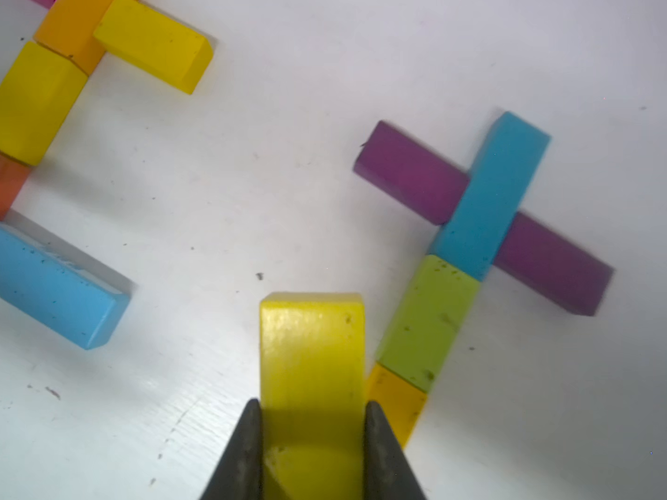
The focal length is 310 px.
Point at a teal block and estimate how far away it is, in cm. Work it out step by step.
Location: (469, 238)
Edges: (455, 266), (528, 124)
Size in the image = √((528 − 455)² + (266 − 124)²) = 160 px
Actual size ≈ 8.8 cm
Distance = focal length × actual size / size in the image = 310 × 8.8 / 160 = 17.1 cm
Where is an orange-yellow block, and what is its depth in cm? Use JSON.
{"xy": [73, 16], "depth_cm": 18.4}
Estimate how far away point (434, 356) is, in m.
0.162
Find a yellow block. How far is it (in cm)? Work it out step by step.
Location: (20, 121)
Edges: (2, 152), (59, 55)
Size in the image = √((59 − 2)² + (152 − 55)²) = 113 px
Actual size ≈ 6.0 cm
Distance = focal length × actual size / size in the image = 310 × 6.0 / 113 = 16.5 cm
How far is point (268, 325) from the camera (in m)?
0.085
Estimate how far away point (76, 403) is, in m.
0.170
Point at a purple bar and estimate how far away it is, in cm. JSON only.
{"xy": [563, 271], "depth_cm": 17.0}
